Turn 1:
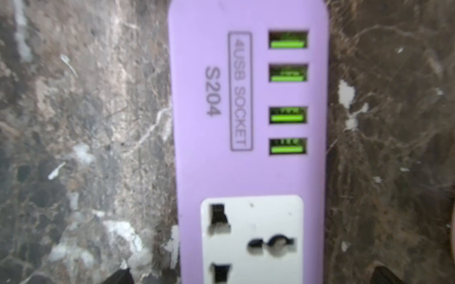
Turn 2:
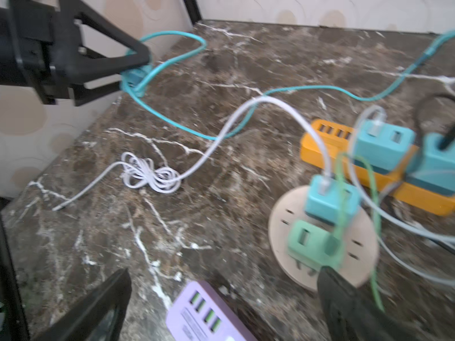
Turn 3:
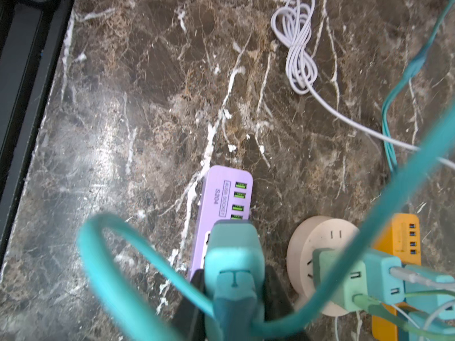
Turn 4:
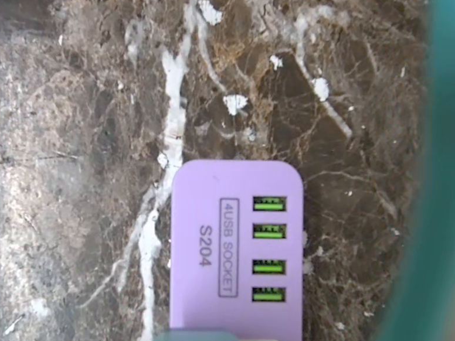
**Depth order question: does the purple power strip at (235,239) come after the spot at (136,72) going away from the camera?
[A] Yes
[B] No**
B

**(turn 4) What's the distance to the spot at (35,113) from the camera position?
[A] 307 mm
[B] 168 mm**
B

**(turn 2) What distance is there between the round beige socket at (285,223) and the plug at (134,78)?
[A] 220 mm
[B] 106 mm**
A

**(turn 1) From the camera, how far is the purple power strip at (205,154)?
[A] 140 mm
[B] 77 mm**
B

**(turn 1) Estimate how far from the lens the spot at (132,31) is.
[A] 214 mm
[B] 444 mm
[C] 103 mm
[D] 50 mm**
C

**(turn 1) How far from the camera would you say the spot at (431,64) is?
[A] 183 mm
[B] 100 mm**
B

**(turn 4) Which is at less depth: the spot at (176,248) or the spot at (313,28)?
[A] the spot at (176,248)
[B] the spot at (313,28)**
A

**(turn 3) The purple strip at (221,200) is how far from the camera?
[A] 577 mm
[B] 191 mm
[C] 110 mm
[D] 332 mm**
B

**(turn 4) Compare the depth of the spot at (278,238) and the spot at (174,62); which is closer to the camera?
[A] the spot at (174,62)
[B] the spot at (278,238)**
B

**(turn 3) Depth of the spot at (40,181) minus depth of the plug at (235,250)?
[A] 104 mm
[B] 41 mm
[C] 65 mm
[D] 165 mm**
A

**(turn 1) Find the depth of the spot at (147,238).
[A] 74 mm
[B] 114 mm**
B

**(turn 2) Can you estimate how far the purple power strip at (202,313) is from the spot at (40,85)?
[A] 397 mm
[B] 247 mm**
B

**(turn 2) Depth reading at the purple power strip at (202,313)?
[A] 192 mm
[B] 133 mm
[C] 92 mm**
A

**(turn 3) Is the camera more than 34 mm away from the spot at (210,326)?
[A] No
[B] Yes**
B

